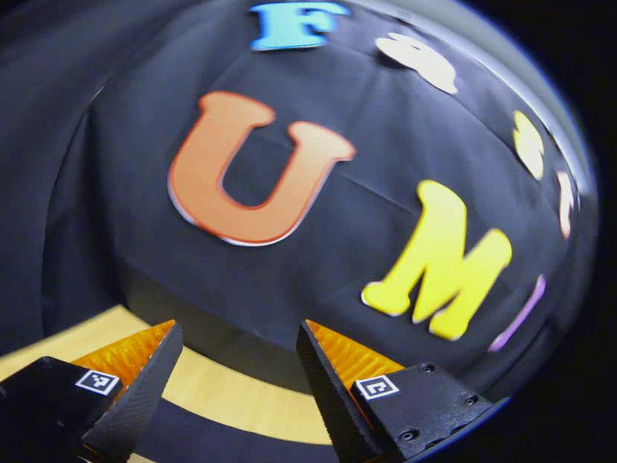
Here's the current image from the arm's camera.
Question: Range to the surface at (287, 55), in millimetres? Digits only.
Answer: 365

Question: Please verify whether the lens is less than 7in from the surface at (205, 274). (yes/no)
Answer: no

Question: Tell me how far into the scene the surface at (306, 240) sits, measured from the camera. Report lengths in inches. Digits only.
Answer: 15.9

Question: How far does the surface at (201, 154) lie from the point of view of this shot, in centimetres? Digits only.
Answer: 36.9

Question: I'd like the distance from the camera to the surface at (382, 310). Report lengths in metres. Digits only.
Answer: 0.438

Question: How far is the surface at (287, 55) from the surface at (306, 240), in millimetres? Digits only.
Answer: 423

